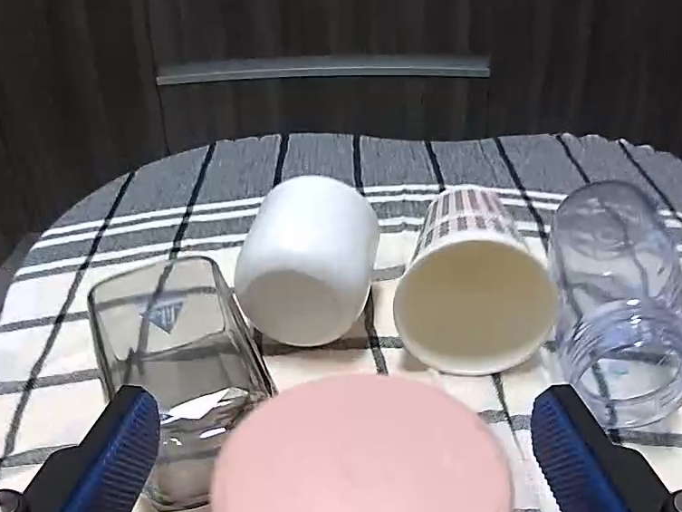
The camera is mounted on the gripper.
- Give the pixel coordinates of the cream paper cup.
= (474, 292)
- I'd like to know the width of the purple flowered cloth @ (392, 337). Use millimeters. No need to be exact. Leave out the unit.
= purple flowered cloth not found
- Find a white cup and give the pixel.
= (305, 258)
